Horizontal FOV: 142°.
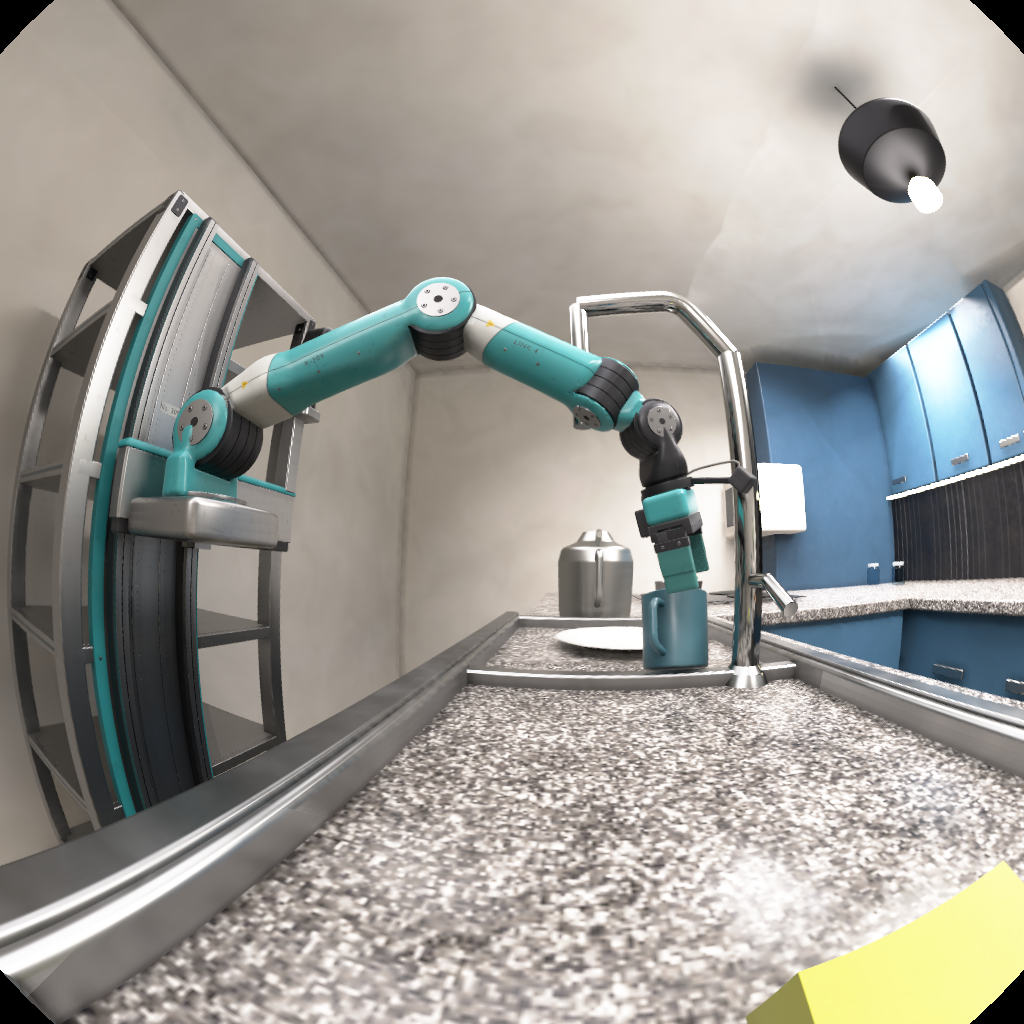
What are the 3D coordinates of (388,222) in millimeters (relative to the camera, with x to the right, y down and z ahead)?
(-599, -1404, 1606)

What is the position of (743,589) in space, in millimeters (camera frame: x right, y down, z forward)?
(304, 102, 480)

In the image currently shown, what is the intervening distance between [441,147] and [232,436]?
61.07 inches

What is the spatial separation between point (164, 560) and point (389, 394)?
99.49 inches

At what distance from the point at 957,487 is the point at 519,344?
2.87m

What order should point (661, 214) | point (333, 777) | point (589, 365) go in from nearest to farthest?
point (333, 777) → point (589, 365) → point (661, 214)

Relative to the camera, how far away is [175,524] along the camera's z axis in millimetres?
362

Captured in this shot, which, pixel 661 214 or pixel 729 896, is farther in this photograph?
pixel 661 214

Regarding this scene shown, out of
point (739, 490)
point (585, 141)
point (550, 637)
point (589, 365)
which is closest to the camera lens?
point (739, 490)

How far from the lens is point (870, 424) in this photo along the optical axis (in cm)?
224.8

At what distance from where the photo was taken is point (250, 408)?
0.45 m

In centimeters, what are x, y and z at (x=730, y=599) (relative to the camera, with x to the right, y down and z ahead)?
(99.6, 39.9, 168.1)

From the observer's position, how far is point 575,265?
1.95 metres

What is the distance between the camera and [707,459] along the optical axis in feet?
9.43

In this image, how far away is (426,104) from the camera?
96.2 centimetres

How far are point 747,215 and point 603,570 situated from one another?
5.878 feet

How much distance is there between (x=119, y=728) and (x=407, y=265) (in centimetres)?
231.6

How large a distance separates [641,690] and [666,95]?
178.8 centimetres

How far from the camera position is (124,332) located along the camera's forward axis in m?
0.38

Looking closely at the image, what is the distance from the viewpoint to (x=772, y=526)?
6.998 ft

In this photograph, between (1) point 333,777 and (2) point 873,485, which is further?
(2) point 873,485

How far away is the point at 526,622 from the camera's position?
1.07 metres

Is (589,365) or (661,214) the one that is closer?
(589,365)
